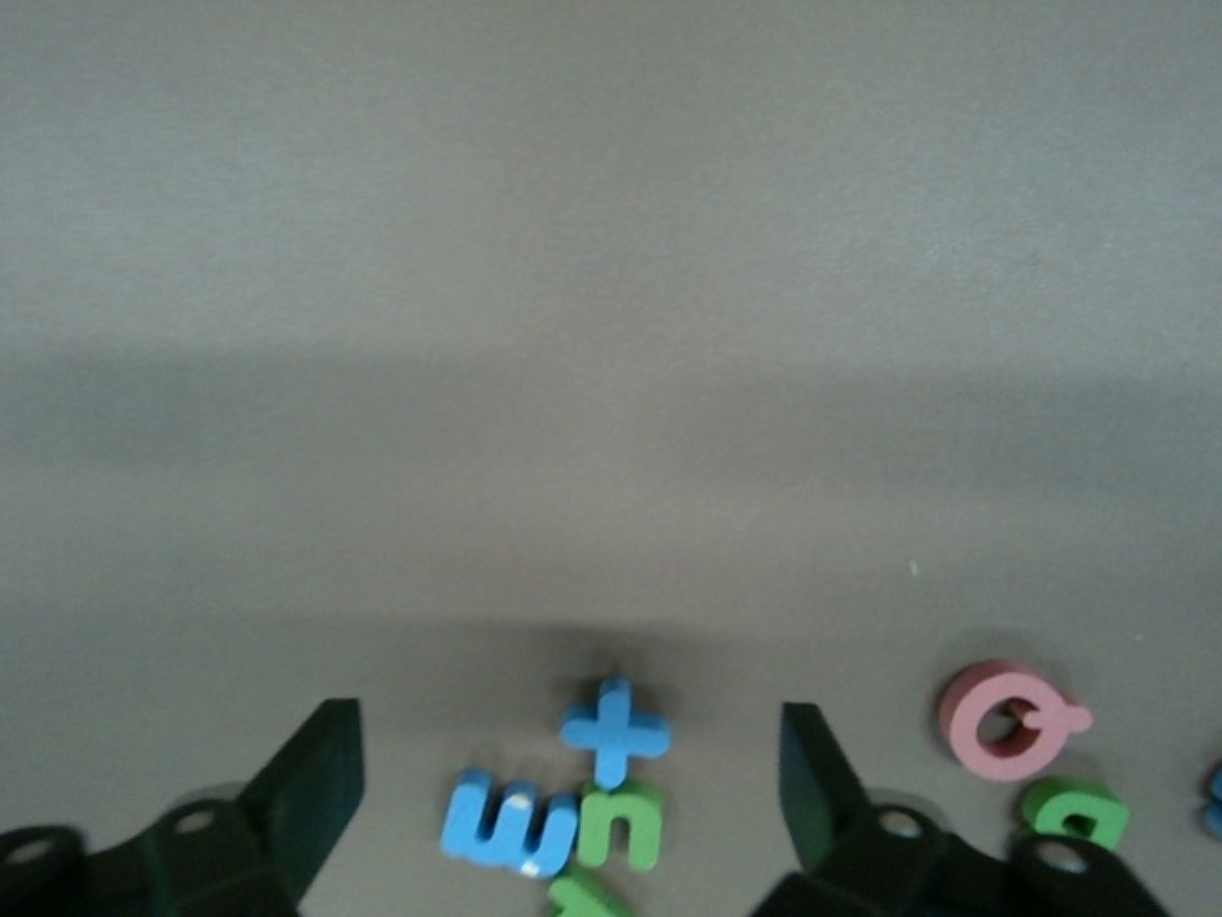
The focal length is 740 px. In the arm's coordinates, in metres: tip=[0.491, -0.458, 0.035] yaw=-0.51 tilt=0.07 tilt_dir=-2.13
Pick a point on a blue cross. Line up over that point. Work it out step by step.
Blue cross: at (608, 730)
Spot straight below the gripper: (580, 664)
Error right in the image ≈ 0.008 m
Error up in the image ≈ -0.016 m
Image right, in the arm's axes = (cos(yaw), sin(yaw)) = (cos(-0.51), sin(-0.51)) = (0.873, -0.488)
Image up, in the arm's axes = (-sin(yaw), cos(yaw)) = (0.488, 0.873)
Move = error right × image right + error up × image up = 0.008 × (0.873, -0.488) + (-0.016) × (0.488, 0.873) = (-0.001, -0.018) m
Target = tip + move = (0.491, -0.458) + (-0.001, -0.018) = (0.490, -0.476) m
Length of the move = √((-0.001)² + (-0.018)²) = 0.018 m
Lined up before the move (within 0.02 m)? 0.018 < 0.02, so yes
